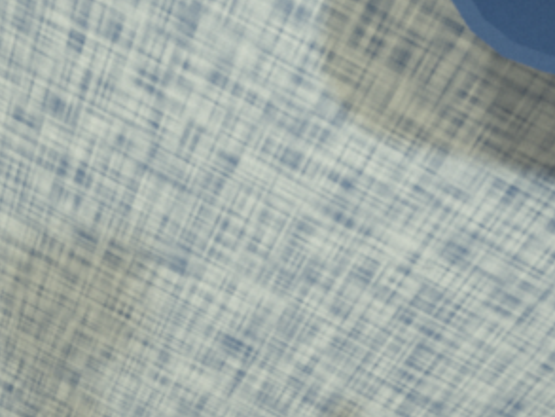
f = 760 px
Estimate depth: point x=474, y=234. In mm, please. 246mm.
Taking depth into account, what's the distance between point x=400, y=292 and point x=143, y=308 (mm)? 102mm.
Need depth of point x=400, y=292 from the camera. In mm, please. 264mm.
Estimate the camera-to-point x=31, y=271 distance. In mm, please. 304mm.
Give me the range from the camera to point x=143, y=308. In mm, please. 298mm.
